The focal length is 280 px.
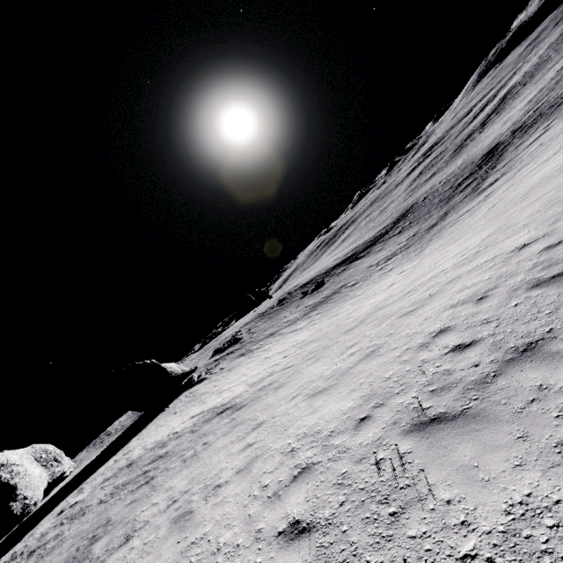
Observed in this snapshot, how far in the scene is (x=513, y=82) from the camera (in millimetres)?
60594

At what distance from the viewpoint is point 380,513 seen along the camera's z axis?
10.8ft

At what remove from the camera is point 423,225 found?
34.1m

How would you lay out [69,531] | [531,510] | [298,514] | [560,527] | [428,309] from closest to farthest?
[560,527]
[531,510]
[298,514]
[428,309]
[69,531]

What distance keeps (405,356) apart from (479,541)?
4054 millimetres

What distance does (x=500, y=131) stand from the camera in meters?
39.8

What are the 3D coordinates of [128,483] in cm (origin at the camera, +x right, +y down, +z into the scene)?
(-679, 898, 1252)

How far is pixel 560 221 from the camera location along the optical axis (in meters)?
8.05

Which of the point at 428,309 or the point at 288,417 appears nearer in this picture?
the point at 288,417

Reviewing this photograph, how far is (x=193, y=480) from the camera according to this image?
7895 millimetres

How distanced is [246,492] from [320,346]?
928 centimetres

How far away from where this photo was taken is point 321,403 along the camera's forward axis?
7051mm

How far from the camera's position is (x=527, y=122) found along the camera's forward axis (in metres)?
32.5

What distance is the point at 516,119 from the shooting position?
37.5 metres

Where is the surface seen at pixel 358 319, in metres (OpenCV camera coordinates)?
(3.99, 1.98, 14.59)

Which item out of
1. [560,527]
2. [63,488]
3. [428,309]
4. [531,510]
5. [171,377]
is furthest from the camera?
[171,377]

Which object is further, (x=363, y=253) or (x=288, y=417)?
(x=363, y=253)

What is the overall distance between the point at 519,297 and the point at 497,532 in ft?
15.8

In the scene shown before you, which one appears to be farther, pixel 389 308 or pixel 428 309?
pixel 389 308

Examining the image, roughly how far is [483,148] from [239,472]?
50.7m

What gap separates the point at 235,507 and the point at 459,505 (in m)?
4.02

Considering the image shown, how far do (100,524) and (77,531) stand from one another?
2039 mm

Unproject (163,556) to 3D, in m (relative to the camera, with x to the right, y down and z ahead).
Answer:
(-2.22, 5.15, 5.28)
